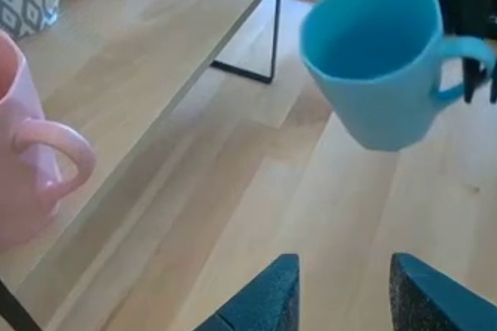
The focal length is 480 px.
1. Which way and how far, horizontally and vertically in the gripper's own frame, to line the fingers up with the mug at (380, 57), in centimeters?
4.5 centimeters to the right / 2.7 centimeters up
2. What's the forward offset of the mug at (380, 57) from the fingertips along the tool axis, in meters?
0.242 meters
